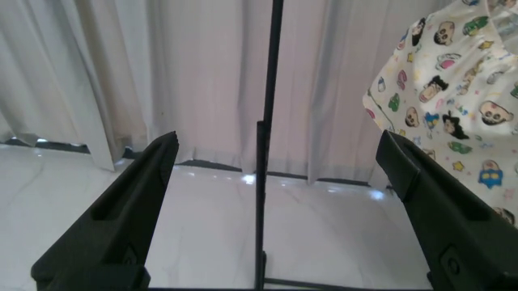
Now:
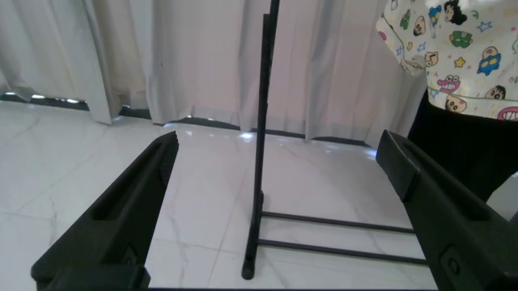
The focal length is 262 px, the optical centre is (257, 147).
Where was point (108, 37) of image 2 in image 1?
[108, 87]
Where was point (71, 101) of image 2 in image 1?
[74, 145]
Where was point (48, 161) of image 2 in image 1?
[54, 220]
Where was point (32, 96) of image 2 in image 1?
[37, 140]
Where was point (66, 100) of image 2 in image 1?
[69, 144]
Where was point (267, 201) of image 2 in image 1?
[270, 264]
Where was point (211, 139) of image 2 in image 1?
[213, 185]
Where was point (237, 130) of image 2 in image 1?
[239, 172]
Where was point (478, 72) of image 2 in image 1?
[480, 182]
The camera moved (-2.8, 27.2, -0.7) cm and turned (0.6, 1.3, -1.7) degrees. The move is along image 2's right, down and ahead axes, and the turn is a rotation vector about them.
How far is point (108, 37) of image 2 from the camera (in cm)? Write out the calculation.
In image 1: (108, 87)
Lens distortion: small
With the camera's turn undone = (108, 87) rotated by (-0.6, -1.3, 1.7) degrees = (102, 85)
Parallax in y = 85 - 37 = 48 px
Pixels from centre = 85 - 147 = -62 px
Depth = (focal length * move down - pixels from centre * move ahead) / parallax = (262 * 27.2 - (-62) * (-0.7)) / 48 = (7126.4 - 43.4) / 48 = 7083 / 48 = 147.6 cm
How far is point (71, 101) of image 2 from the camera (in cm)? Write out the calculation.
In image 1: (74, 145)
Lens distortion: small
With the camera's turn undone = (74, 145) rotated by (-0.6, -1.3, 1.7) degrees = (65, 142)
Parallax in y = 142 - 101 = 41 px
Pixels from centre = 142 - 147 = -5 px
Depth = (focal length * move down - pixels from centre * move ahead) / parallax = (262 * 27.2 - (-5) * (-0.7)) / 41 = (7126.4 - 3.5) / 41 = 7122.9 / 41 = 173.7 cm
